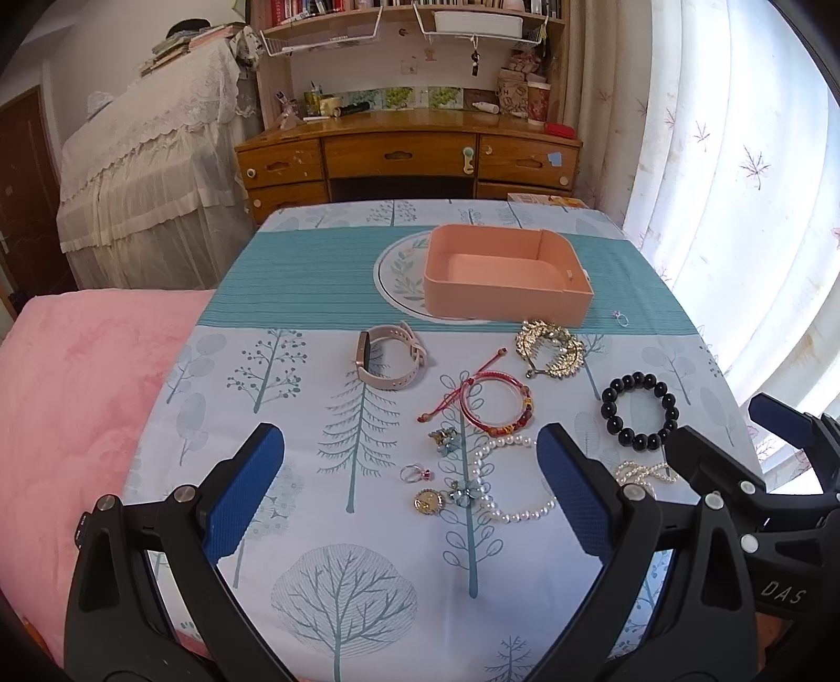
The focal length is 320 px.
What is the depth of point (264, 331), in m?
0.33
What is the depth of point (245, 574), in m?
0.16
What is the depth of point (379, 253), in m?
0.42
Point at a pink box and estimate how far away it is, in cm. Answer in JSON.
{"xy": [482, 273], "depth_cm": 38.3}
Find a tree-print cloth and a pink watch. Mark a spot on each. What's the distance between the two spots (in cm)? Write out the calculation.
Tree-print cloth: pixel (363, 588), depth: about 15.8 cm
Pink watch: pixel (380, 332), depth: about 30.6 cm
Gap across the image: about 16.5 cm
Depth gap = 30.6 - 15.8 = 14.8 cm
Total distance = sqrt(gap across the image^2 + depth gap^2) = sqrt(16.5^2 + 14.8^2) = 22.2 cm
